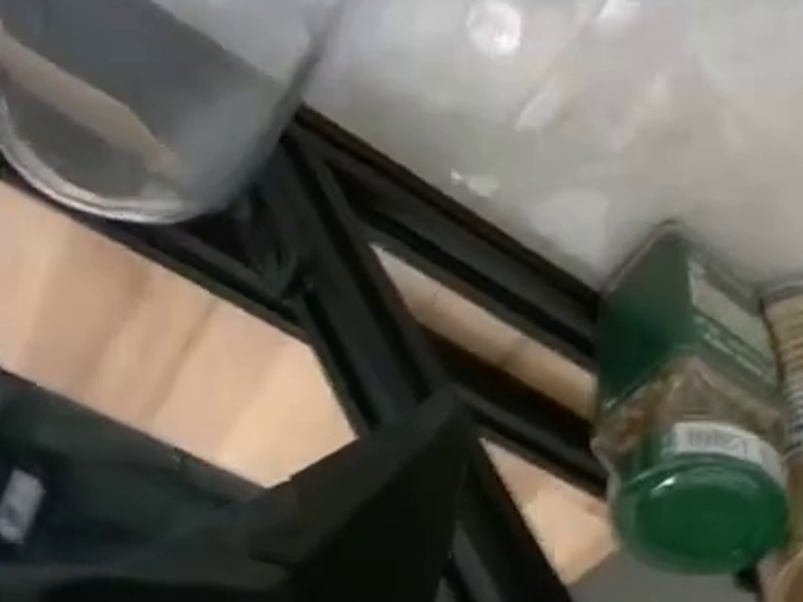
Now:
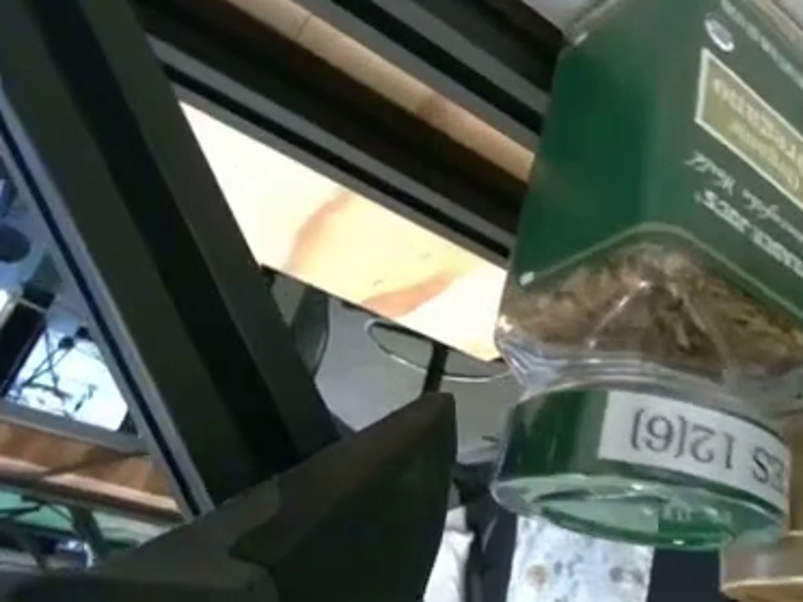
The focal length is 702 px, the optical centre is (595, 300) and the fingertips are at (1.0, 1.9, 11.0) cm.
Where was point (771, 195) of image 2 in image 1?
[742, 340]
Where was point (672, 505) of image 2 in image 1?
[722, 478]
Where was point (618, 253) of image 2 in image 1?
[663, 368]
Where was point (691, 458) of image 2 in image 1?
[725, 449]
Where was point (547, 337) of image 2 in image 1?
[624, 435]
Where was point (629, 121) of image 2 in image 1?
[652, 309]
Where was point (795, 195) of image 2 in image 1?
[756, 344]
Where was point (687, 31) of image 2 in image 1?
[678, 265]
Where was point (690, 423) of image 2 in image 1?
[720, 432]
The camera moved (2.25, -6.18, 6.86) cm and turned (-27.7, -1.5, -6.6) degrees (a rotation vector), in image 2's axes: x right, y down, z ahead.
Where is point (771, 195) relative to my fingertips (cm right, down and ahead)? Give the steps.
In image 1: (742, 340)
Lens distortion: small
With the camera's turn undone = (742, 340) rotated by (27.7, 1.5, 6.6) degrees = (791, 2)
Parallax in y = 2 − 195 = -193 px
Pixels from centre = 2 − 300 = -298 px
Depth = (focal length × move down − pixels from centre × move ahead) / parallax = (702 × (-6.18) − (-298) × 6.86) / (-193) = (-4338.36 − (-2044.28)) / (-193) = -2294.08 / (-193) = 11.9 cm
Right of the camera = (x − centre x) × depth / focal length = (771 − 595) × 11.9 / 702 = 3.0 cm
Down from the camera = (y − centre y) × depth / focal length = (195 − 300) × 11.9 / 702 = -1.8 cm
Offset = (right, down, depth) − fingertips = (3.0, -1.8, 11.9) − (1.0, 1.9, 11.0) = (2.0, -3.7, 0.9) cm
Between the fingers? no
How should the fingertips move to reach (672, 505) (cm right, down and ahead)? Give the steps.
In image 1: (722, 478)
Lens distortion: small
With the camera's turn undone = (722, 478) rotated by (27.7, 1.5, 6.6) degrees = (739, 147)
Parallax in y = 147 − 505 = -358 px
Pixels from centre = 147 − 300 = -153 px
Depth = (focal length × move down − pixels from centre × move ahead) / parallax = (702 × (-6.18) − (-153) × 6.86) / (-358) = (-4338.36 − (-1049.58)) / (-358) = -3288.78 / (-358) = 9.2 cm
Right of the camera = (x − centre x) × depth / focal length = (672 − 595) × 9.2 / 702 = 1.0 cm
Down from the camera = (y − centre y) × depth / focal length = (505 − 300) × 9.2 / 702 = 2.7 cm
Offset = (right, down, depth) − fingertips = (1.0, 2.7, 9.2) − (1.0, 1.9, 11.0) = (0.0, 0.8, -1.8) cm
Between the fingers? yes
